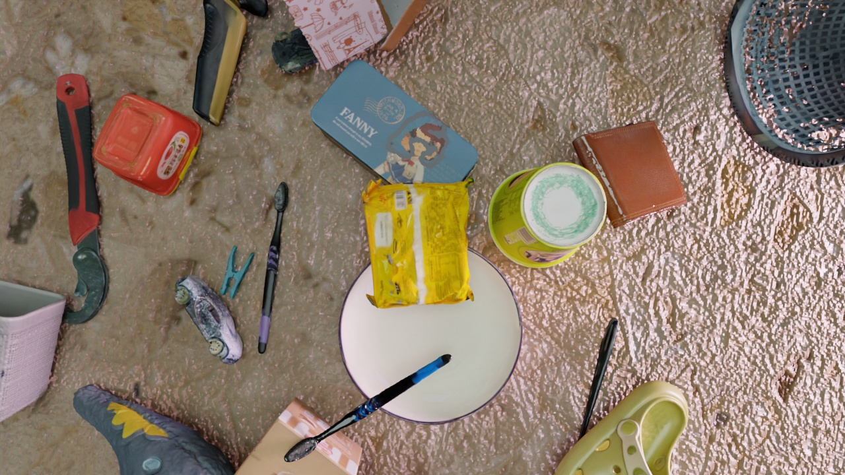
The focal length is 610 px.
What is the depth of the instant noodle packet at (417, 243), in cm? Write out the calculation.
Edge pixels: (417, 183), (417, 304)
True span ≈ 11.9 cm
Span in the image = 304 − 183 = 121 px
Distance = focal length × true span / span in the image = 610 × 11.9 / 121 = 60.0 cm
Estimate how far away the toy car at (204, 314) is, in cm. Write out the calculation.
Edge pixels: (183, 277), (238, 360)
True span ≈ 10.5 cm
Span in the image = √((238 − 183)² + (360 − 277)²) = 100 px
Distance = focal length × true span / span in the image = 610 × 10.5 / 100 = 64.0 cm
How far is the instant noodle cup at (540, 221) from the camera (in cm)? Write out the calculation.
Edge pixels: (487, 215), (606, 215)
True span ≈ 12.0 cm
Span in the image = 606 − 487 = 119 px
Distance = focal length × true span / span in the image = 610 × 12.0 / 119 = 61.5 cm
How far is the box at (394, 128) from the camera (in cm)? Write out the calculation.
Edge pixels: (333, 82), (460, 181)
True span ≈ 17.2 cm
Span in the image = √((460 − 333)² + (181 − 82)²) = 161 px
Distance = focal length × true span / span in the image = 610 × 17.2 / 161 = 65.2 cm
